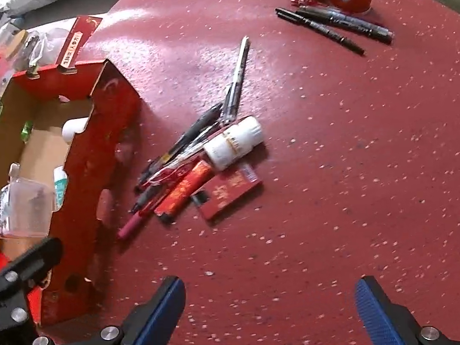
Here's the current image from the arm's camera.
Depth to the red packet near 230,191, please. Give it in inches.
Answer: The depth is 10.3 inches.
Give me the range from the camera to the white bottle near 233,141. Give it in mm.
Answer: Estimated at 248 millimetres.
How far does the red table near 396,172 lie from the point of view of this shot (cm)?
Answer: Approximately 26.8 centimetres.
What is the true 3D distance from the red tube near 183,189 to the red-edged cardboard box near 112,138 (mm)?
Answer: It's about 113 millimetres.
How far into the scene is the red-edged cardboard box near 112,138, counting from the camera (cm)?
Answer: Estimated at 26.2 centimetres.
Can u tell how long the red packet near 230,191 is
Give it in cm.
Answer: Estimated 6.8 centimetres.
